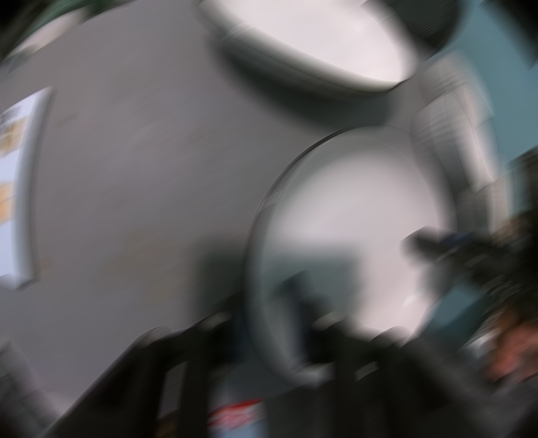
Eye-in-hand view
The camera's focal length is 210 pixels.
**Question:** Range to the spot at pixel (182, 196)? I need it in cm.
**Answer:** 10.4

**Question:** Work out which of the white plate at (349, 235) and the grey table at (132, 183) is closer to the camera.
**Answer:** grey table

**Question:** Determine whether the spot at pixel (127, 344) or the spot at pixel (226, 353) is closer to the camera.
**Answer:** spot at pixel (226, 353)

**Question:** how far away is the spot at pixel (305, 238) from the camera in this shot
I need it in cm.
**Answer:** 11.1

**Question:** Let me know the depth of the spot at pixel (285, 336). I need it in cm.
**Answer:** 10.3

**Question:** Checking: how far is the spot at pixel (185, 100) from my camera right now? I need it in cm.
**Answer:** 10.0

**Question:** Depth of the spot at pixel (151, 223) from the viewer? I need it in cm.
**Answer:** 10.1

